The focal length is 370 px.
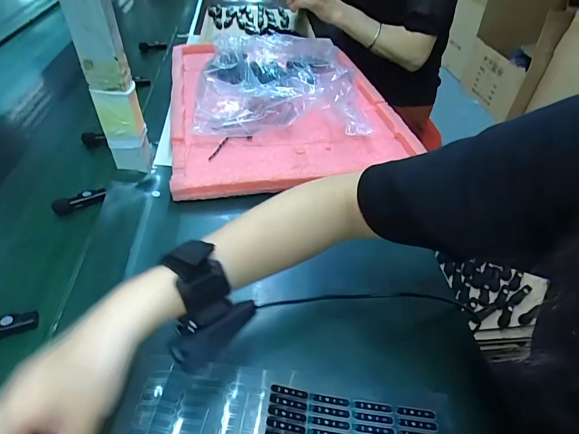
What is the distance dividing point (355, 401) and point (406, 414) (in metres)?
0.044

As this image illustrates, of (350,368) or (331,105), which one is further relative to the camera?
(331,105)

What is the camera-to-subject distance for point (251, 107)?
25.19 inches

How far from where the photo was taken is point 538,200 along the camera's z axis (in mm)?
229

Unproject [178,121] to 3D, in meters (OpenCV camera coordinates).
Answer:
(-0.176, -0.151, 0.582)

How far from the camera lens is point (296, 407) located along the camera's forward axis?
304 mm

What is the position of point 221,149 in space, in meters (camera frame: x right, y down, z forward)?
(-0.103, -0.102, 0.554)

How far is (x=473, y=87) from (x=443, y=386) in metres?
2.330

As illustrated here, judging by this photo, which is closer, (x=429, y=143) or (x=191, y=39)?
(x=191, y=39)

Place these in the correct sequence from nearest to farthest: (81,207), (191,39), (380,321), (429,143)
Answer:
1. (380,321)
2. (81,207)
3. (191,39)
4. (429,143)

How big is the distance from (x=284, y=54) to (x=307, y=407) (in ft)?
2.112

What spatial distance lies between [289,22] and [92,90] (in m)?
0.782

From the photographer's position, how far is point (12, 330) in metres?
0.343

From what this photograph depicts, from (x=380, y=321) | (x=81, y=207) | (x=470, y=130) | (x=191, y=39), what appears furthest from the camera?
(x=470, y=130)

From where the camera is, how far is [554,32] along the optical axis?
1773mm

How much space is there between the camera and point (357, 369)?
1.113 feet

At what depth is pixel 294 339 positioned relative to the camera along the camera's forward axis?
1.141ft

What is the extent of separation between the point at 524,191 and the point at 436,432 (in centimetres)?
20.9

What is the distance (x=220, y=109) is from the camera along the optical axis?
0.653m

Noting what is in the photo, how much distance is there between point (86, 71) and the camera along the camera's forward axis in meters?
0.410

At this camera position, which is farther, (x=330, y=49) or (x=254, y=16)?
(x=254, y=16)

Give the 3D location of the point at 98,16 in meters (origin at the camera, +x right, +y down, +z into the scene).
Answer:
(-0.196, -0.206, 0.376)

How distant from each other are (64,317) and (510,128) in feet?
1.363
